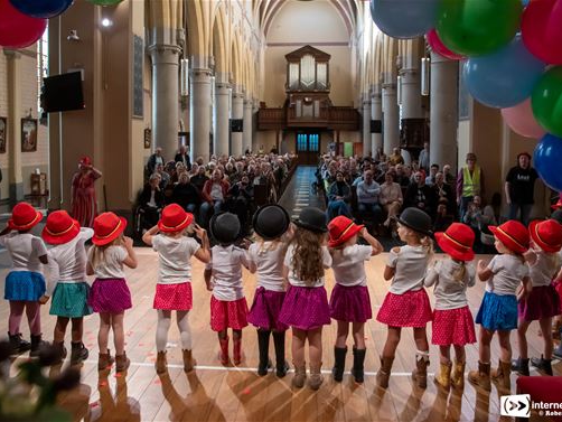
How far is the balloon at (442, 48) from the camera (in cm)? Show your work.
Edge pixels: (428, 31), (459, 60)
Physical span ≈ 27.3 cm
Span in the image = √((459 − 428)² + (60 − 31)²) = 42 px
Focal length ≈ 630 px
Depth = focal length × physical span / span in the image = 630 × 27.3 / 42 = 409.5 cm
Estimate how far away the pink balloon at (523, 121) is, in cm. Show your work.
Edge pixels: (521, 102), (537, 139)
Physical span ≈ 24.1 cm
Span in the image = √((537 − 521)² + (139 − 102)²) = 40 px
Depth = focal length × physical span / span in the image = 630 × 24.1 / 40 = 379.6 cm
